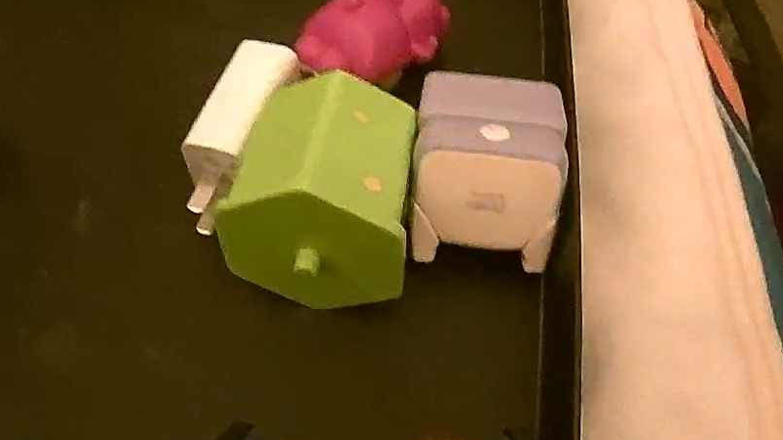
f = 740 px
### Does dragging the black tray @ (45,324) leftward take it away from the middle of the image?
yes

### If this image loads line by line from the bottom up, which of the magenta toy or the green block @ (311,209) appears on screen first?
the green block

